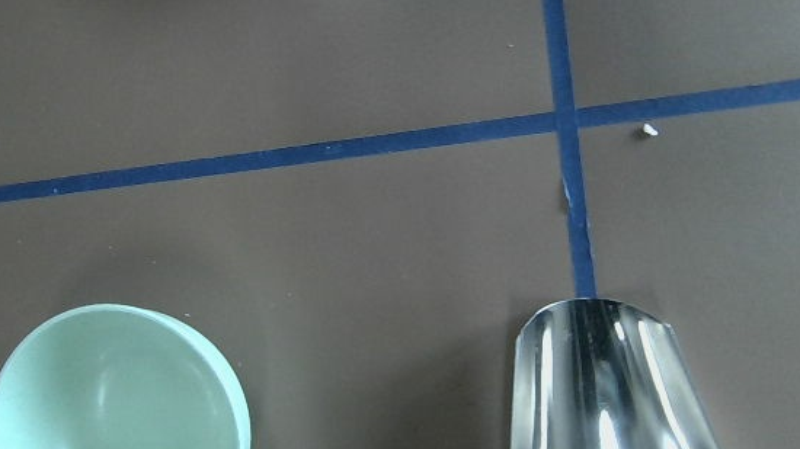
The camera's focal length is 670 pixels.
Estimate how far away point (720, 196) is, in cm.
32.4
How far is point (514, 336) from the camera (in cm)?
34.1
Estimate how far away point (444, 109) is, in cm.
35.0
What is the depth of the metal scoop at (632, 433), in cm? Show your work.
Physical size: about 8.9 cm
Edges: (512, 433), (710, 433)
Size in pixels = 710 - 512 = 198 px
Distance = focal length * physical size / size in pixels = 670 * 8.9 / 198 = 30.1 cm
